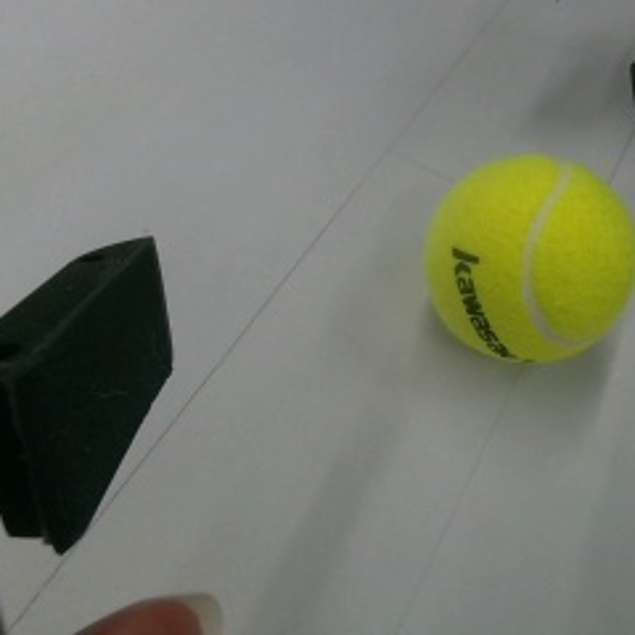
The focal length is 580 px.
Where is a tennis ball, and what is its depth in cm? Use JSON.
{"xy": [533, 250], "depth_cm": 16.1}
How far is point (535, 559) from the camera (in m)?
0.17
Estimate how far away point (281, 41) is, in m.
0.29
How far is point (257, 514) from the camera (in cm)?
17.5
